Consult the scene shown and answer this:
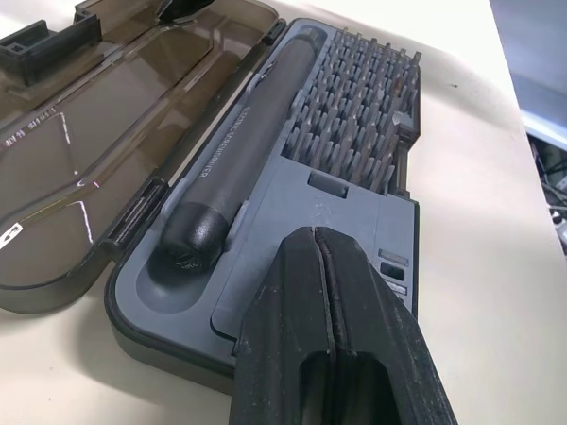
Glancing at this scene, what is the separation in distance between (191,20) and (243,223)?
0.153 metres

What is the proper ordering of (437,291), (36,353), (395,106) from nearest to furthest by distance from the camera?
(36,353) → (437,291) → (395,106)

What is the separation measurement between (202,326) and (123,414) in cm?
2.8

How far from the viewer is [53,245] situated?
0.101 m

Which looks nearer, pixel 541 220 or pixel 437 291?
pixel 437 291

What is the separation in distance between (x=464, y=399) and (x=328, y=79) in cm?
12.9

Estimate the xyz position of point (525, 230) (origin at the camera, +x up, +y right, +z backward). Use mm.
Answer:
(-9, 112, -172)

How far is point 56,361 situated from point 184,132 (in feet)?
0.294

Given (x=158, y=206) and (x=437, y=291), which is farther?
(x=437, y=291)

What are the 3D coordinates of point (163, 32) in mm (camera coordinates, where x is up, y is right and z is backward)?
(93, -62, -188)

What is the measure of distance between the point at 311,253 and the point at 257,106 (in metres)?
0.073

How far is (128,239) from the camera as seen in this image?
0.334 feet

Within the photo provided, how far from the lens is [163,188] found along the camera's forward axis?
11.4 cm

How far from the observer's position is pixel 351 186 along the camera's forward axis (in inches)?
5.02

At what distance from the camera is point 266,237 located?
104mm

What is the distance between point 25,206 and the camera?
10.4 centimetres

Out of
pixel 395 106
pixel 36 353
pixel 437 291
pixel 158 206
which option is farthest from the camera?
pixel 395 106

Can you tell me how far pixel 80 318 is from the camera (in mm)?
94

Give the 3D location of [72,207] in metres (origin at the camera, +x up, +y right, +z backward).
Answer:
(0.002, -0.063, -0.109)

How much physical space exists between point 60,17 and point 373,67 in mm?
154

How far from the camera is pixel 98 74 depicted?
6.02 inches

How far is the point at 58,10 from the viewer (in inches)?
7.06

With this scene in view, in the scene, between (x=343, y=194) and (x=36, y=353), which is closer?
(x=36, y=353)
